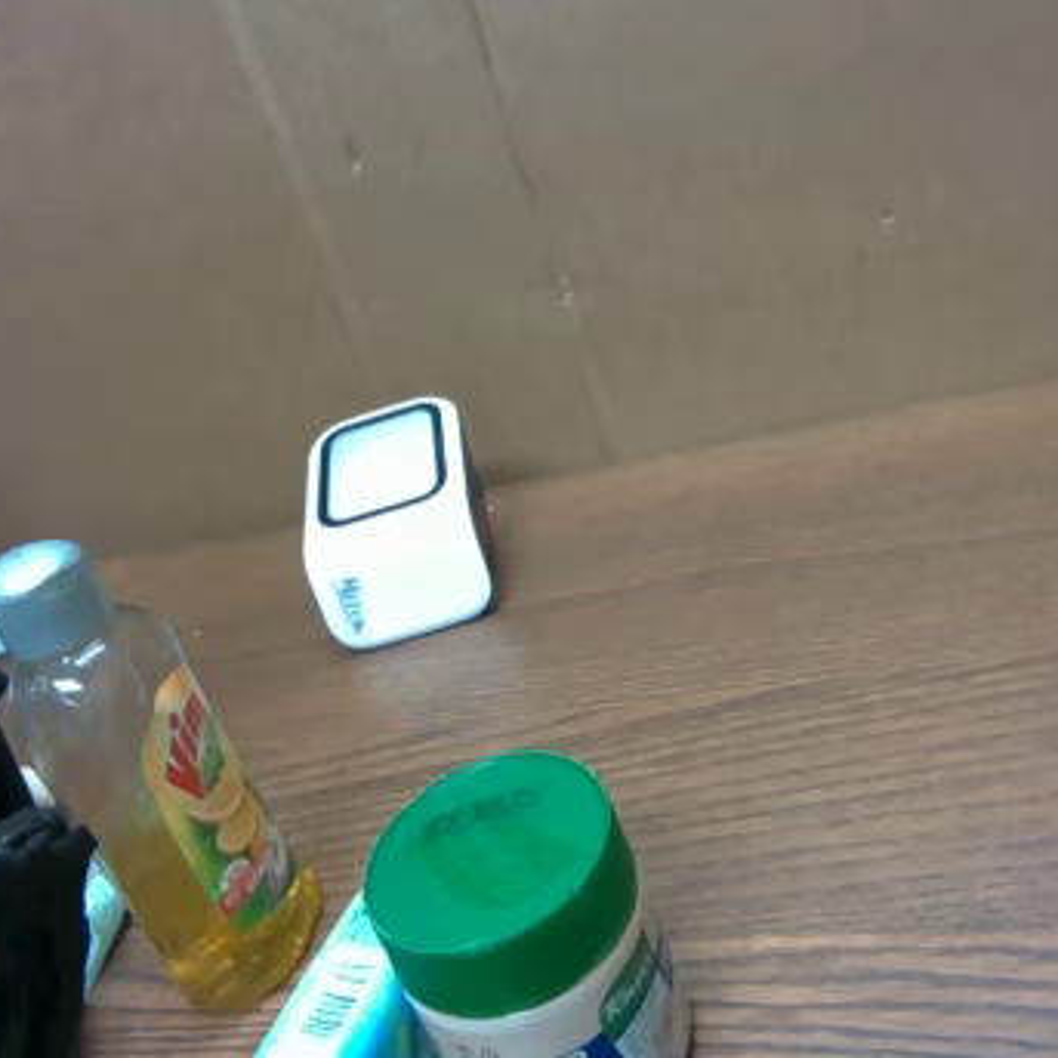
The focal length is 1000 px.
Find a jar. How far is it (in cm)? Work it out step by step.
Location: (504, 889)
Edges: (398, 981), (639, 885)
Span in the image = sqrt((639 - 398)**2 + (981 - 885)**2) = 259 px
Physical span ~ 6.1 cm
Distance = focal length * physical span / span in the image = 1000 * 6.1 / 259 = 23.6 cm
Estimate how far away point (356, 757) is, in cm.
44.6
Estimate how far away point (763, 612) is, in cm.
45.9
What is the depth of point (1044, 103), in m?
0.522
